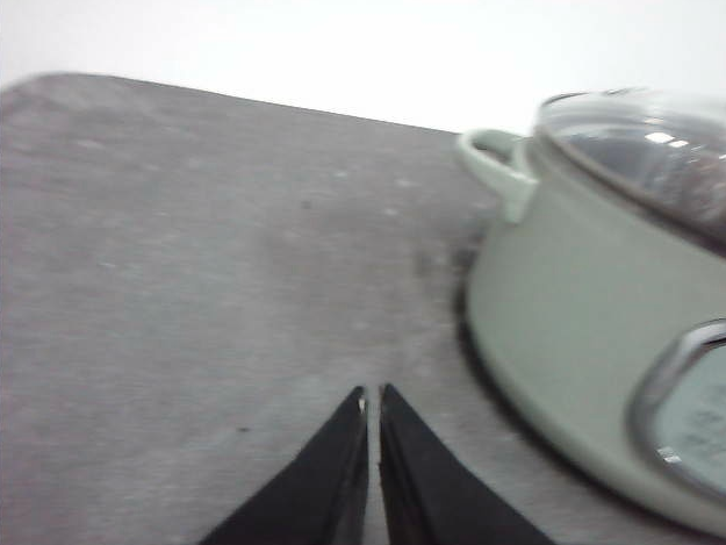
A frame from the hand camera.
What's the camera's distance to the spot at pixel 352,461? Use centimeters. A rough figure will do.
9 cm
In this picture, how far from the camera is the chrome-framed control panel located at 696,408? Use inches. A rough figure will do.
8 in
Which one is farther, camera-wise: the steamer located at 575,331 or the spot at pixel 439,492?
The steamer located at 575,331
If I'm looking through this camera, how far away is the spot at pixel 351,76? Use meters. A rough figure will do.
0.69 m
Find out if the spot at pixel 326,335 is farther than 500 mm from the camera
Nope
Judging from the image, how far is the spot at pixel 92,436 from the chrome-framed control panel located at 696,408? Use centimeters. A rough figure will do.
25 cm
